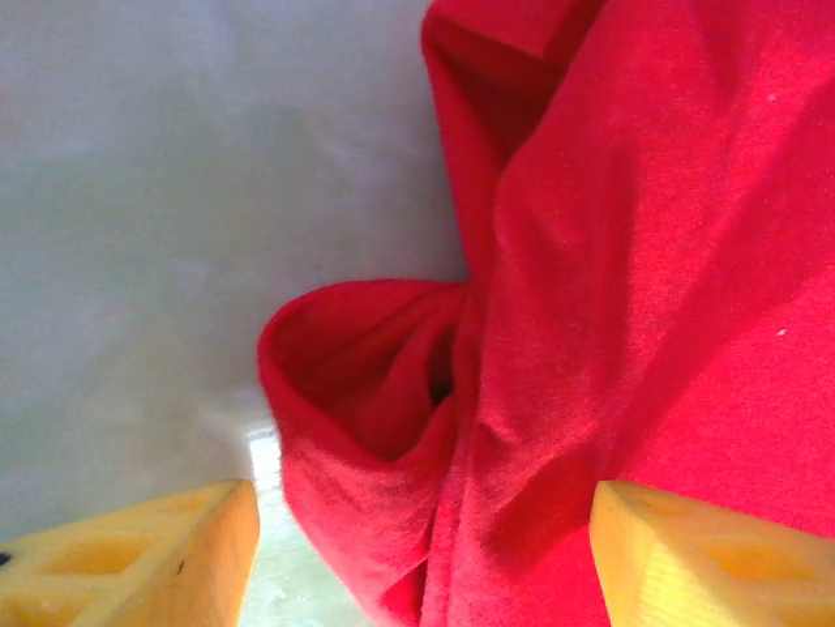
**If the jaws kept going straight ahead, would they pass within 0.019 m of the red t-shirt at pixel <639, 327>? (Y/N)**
N.

